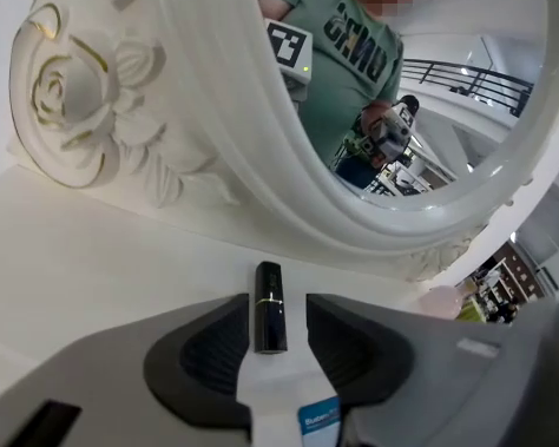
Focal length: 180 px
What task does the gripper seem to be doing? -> It seems to be reaching to pick up a small black tube from a white surface in front of a mirror.
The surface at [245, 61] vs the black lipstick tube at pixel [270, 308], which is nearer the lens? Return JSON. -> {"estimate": "surface at [245, 61]"}
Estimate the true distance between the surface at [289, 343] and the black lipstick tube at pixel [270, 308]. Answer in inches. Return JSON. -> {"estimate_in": 1.6}
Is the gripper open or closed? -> The gripper is open, with a gap between its two fingers.
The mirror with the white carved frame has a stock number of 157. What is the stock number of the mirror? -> The mirror's stock number is 157.
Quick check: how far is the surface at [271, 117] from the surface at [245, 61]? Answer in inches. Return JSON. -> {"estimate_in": 1.2}
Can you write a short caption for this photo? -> A gripper approaches a black lipstick-like tube on a white dresser beneath an ornate white mirror.
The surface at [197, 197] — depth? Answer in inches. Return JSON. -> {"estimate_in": 5.1}
